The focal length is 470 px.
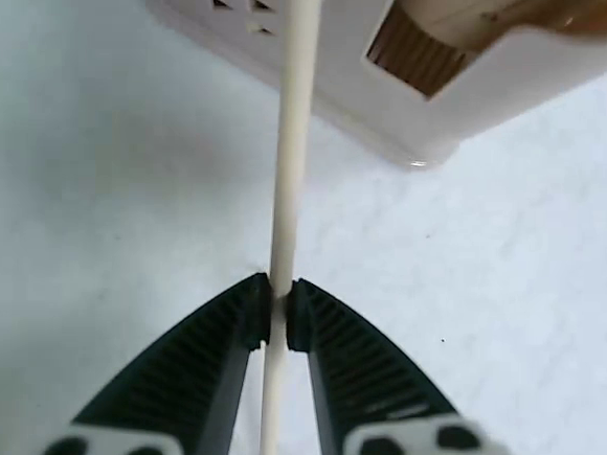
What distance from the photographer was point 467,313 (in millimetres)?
198

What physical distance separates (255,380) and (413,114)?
11.7cm

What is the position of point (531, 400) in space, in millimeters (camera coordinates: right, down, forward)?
(96, 73, 198)

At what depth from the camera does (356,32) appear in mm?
124

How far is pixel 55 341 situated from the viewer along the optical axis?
18.3 cm

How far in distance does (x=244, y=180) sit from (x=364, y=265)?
0.061m

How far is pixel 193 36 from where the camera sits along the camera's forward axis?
0.192 metres

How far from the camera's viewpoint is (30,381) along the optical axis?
181mm

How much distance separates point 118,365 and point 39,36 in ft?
0.442

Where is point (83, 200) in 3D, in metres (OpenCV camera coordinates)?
(-0.087, -0.011, 0.187)

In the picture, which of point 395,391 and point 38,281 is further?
point 38,281

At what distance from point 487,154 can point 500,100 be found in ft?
0.297

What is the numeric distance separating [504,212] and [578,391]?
8.2 centimetres

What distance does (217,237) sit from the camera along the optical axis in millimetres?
191

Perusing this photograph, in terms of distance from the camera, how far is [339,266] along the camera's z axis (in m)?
0.194

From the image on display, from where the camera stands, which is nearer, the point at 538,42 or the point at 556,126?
the point at 538,42

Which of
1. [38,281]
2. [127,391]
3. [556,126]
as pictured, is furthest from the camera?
[556,126]

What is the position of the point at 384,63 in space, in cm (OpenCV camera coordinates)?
(2.3, -4.7, 13.6)

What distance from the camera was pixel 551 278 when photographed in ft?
0.663

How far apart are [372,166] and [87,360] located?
0.137 meters

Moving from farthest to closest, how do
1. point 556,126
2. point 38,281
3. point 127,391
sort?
point 556,126
point 38,281
point 127,391

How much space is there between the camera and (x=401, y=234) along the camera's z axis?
198 millimetres

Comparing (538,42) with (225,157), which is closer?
(538,42)
